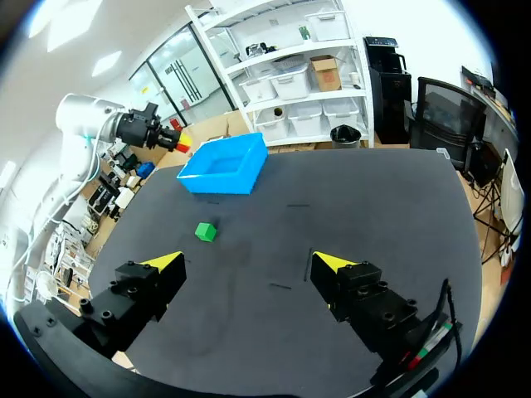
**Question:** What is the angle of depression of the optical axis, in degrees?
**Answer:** 45 deg

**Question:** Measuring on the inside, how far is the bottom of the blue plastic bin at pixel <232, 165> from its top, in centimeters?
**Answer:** 7.0 centimetres

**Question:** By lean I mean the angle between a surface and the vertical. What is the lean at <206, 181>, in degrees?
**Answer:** 3 deg

